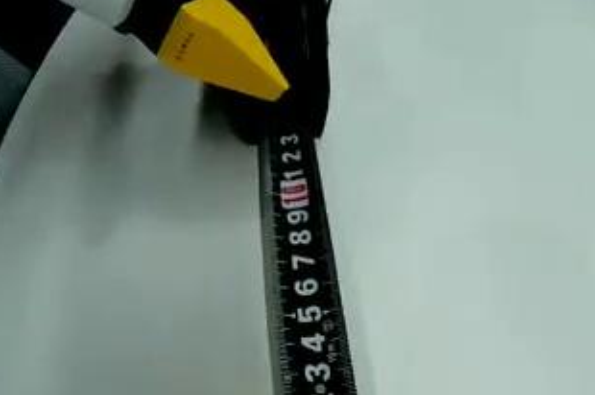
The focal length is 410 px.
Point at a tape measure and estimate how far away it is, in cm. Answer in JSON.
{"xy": [315, 384], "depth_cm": 11.5}
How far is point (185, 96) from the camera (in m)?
0.211
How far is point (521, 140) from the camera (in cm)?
18.4
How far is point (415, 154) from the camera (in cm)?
18.2
